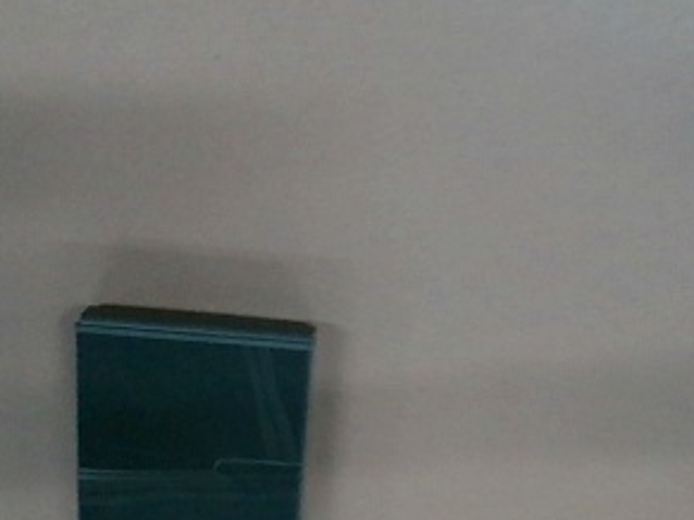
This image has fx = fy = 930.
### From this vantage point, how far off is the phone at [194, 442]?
It's about 278 millimetres away.

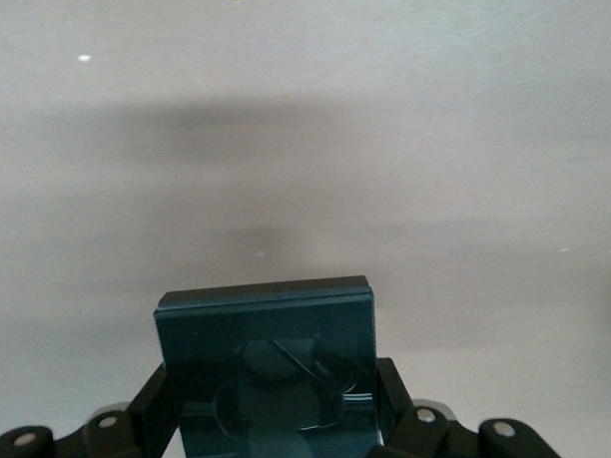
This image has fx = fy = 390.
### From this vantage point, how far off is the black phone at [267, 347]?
It's about 127 millimetres away.

